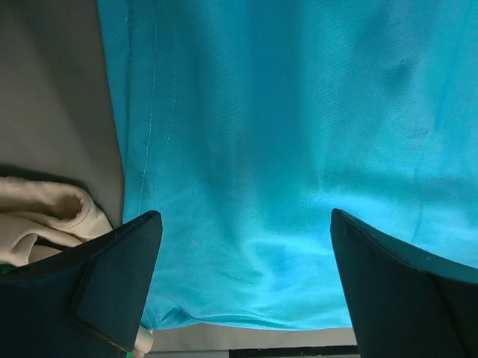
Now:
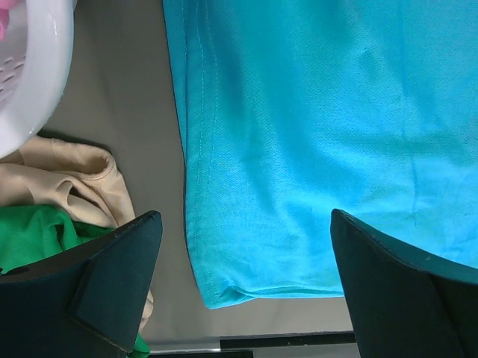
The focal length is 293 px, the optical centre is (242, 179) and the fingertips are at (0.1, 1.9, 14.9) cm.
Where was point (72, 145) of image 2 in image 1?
[35, 183]
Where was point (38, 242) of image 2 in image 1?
out of view
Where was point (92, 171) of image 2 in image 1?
[64, 215]
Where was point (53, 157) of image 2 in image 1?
[9, 199]
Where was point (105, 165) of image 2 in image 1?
[79, 209]
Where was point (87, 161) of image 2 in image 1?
[57, 201]
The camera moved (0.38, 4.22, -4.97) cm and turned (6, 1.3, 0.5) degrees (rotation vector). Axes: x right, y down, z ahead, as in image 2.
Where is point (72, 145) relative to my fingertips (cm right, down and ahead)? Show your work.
In image 1: (35, 183)
Lens distortion: small
With the camera's turn undone = (35, 183) rotated by (-6, -1.3, -0.5) degrees = (23, 216)
Parallax in y = 216 - 145 = 71 px
Pixels from centre = 216 - 179 = 37 px
Depth = (focal length * move down - pixels from centre * move ahead) / parallax = (293 * 4.22 - 37 * (-4.97)) / 71 = (1236.46 - (-183.89)) / 71 = 1420.35 / 71 = 20.0 cm
Right of the camera: about -11.8 cm
Down from the camera: about -2.4 cm
Offset = (right, down, depth) - fingertips = (-11.8, -2.4, 20.0) - (0.1, 1.9, 14.9) = (-11.9, -4.3, 5.1) cm
Between the fingers? no
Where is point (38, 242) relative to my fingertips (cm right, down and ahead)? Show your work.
In image 1: out of view, so can't triangulate
Depth: about 17.7 cm
Right of the camera: about -12.5 cm
Down from the camera: about 3.8 cm
Offset = (right, down, depth) - fingertips = (-12.5, 3.8, 17.7) - (0.1, 1.9, 14.9) = (-12.6, 1.9, 2.8) cm
Between the fingers? no
